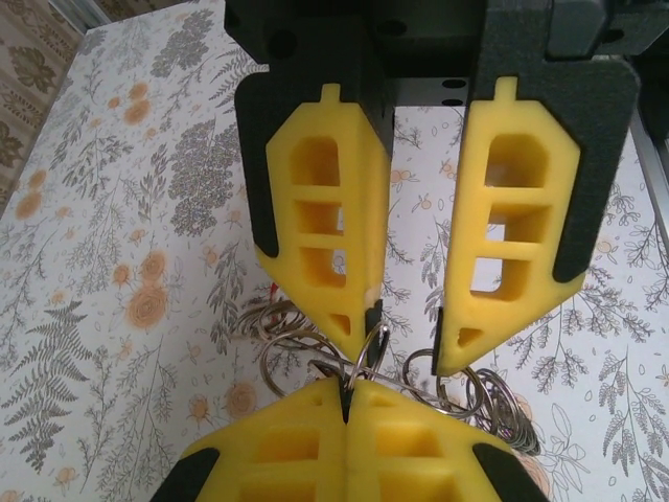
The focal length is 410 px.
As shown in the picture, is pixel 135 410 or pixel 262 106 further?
pixel 135 410

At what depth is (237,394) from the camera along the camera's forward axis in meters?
0.33

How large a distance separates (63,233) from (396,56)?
1.642ft

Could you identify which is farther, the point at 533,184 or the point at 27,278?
the point at 27,278

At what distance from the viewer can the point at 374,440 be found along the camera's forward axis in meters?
0.07

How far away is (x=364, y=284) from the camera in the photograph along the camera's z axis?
91 mm

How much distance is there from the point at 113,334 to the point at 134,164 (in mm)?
210

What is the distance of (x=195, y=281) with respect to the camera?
388 mm

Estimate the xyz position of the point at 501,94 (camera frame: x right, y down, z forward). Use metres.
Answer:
(0.029, -0.028, 0.072)

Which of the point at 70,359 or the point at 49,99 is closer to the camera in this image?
the point at 70,359

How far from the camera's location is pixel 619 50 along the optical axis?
0.10 m

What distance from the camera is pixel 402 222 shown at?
0.35 metres

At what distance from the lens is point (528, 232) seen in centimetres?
8.5

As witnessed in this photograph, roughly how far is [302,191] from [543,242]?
0.05 metres

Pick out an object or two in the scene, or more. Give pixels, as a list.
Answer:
- keyring (369, 349)

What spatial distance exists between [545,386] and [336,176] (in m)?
0.24

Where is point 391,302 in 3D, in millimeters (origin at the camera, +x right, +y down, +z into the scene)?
(42, 40, 323)

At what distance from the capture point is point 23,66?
0.60 metres
